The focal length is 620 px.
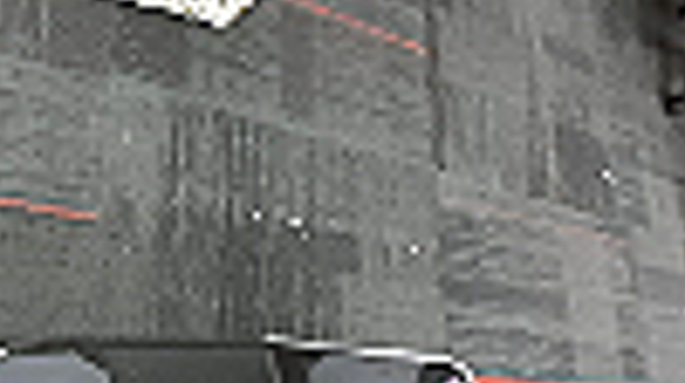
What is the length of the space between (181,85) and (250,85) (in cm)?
12.1

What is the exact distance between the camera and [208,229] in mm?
844

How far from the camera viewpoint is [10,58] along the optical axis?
722 mm

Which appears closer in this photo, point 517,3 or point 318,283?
point 318,283

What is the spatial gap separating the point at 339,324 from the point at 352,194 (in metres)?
0.22

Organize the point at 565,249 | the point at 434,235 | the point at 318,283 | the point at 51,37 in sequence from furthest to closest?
the point at 565,249
the point at 434,235
the point at 318,283
the point at 51,37

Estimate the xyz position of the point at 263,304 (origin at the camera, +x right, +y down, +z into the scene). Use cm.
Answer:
(-11.3, 16.2, 86.9)

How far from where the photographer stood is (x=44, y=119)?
0.73 meters

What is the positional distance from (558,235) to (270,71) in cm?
73.6

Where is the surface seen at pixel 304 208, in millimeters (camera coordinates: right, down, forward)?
(-60, 27, 964)

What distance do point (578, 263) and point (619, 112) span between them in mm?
498

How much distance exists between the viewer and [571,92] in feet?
5.14

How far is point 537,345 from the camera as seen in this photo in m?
1.23

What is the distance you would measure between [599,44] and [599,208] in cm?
48.0

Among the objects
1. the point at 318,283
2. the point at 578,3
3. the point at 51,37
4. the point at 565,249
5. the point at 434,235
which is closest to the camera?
the point at 51,37

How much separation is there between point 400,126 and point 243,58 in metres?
0.33

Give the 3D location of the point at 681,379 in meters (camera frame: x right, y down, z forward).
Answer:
(0.767, 0.434, 1.520)

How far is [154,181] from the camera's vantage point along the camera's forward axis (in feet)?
2.65

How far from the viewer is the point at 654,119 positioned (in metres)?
1.80

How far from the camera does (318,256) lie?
955 mm

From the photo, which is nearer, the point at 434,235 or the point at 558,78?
the point at 434,235

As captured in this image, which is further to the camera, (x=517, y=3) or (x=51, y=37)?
(x=517, y=3)

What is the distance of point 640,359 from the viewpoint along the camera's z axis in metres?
1.44
